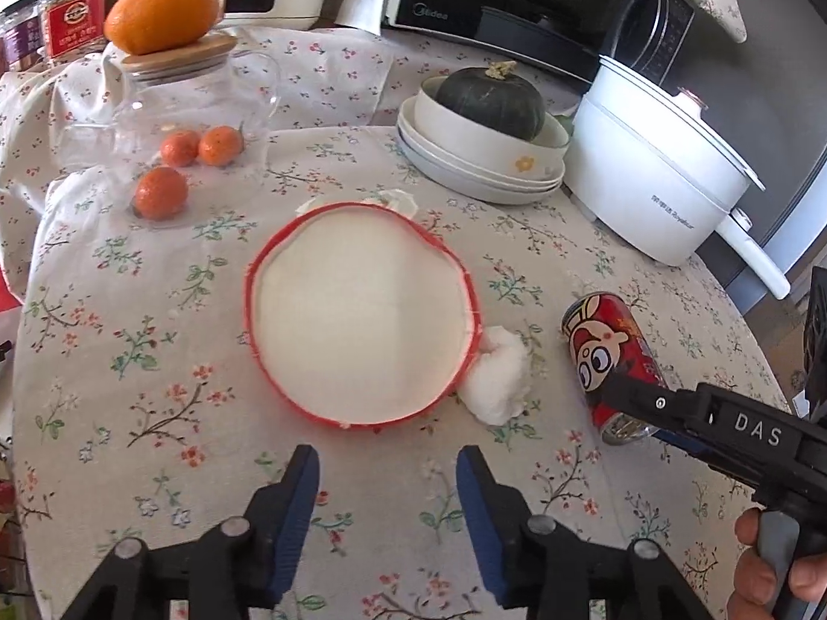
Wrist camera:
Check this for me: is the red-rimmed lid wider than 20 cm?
no
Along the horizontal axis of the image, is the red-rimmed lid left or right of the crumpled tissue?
left
